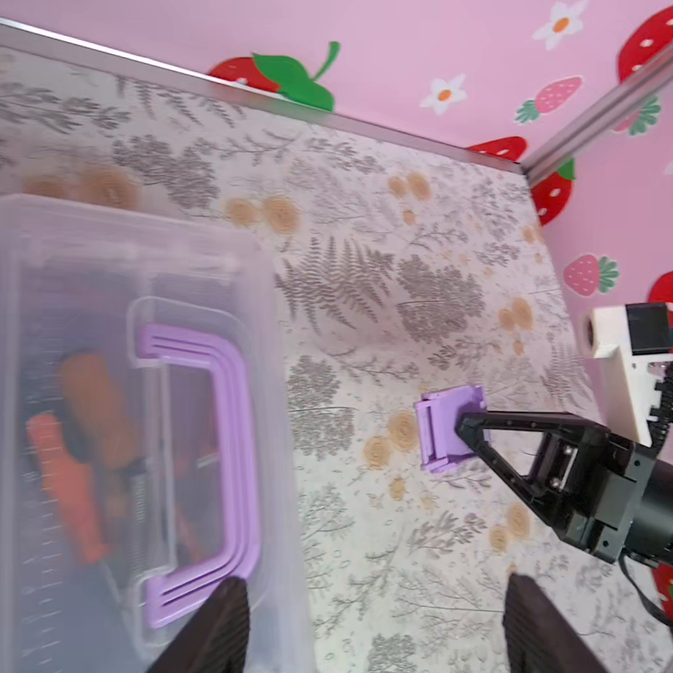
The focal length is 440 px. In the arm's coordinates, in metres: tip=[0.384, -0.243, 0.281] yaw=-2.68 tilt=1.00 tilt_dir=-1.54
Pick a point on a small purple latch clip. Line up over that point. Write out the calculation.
Small purple latch clip: at (439, 406)
Going straight down, the gripper lands at: (203, 574)
Offset right in the picture ≈ 0.133 m
Offset up in the picture ≈ 0.092 m
Picture right, in the arm's axes = (cos(yaw), sin(yaw)) = (cos(-2.68), sin(-2.68)) = (-0.895, -0.445)
Picture up, in the arm's axes = (-sin(yaw), cos(yaw)) = (0.445, -0.895)
Move = offset right × picture right + offset up × picture up = 0.133 × (-0.895, -0.445) + 0.092 × (0.445, -0.895) = (-0.078, -0.142) m
Goal = tip + move = (0.384, -0.243) + (-0.078, -0.142) = (0.306, -0.385) m
Distance to move = √((-0.078)² + (-0.142)²) = 0.162 m
Lined up already (within 0.02 m)? 0.162 ≥ 0.02, so no
